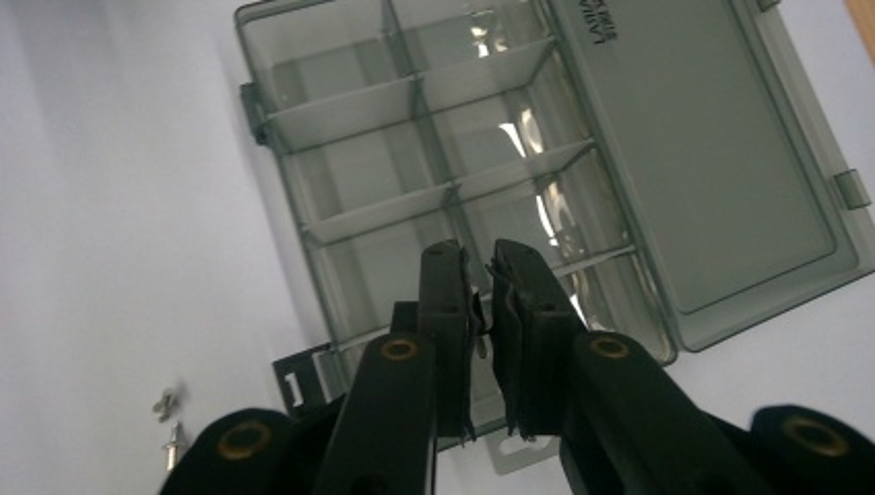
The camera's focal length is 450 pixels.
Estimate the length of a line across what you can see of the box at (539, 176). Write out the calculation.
True span ≈ 28.3 cm
Opposite edges: (289, 191), (839, 160)
Span in the image = √((839 - 289)² + (191 - 160)²) = 551 px
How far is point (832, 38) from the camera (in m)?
0.25
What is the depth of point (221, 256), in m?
0.21
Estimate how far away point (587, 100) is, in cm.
19.7
